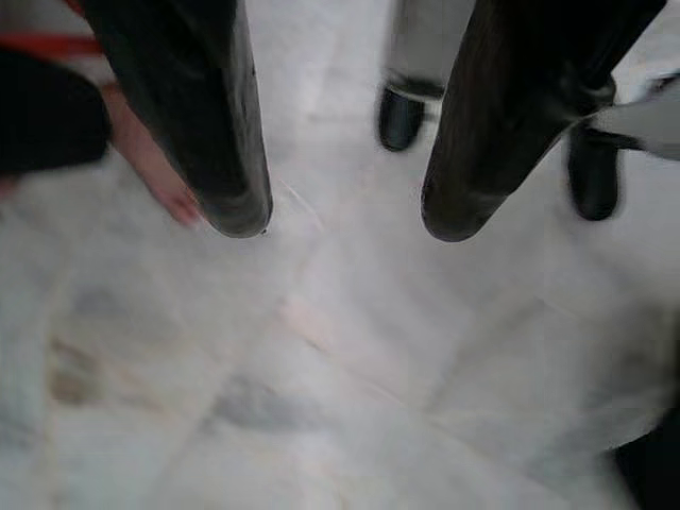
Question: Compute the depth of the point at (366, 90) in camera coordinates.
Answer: The estimated depth of the point at (366, 90) from the camera is 24.3 in.

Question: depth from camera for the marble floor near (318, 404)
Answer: In camera coordinates, the marble floor near (318, 404) has a depth of 25.5 in.

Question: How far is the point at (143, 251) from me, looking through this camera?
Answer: Along the camera's viewing axis, the point at (143, 251) is 25.8 in out.

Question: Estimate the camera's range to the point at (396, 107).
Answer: The range from the camera to the point at (396, 107) is 23.5 in.

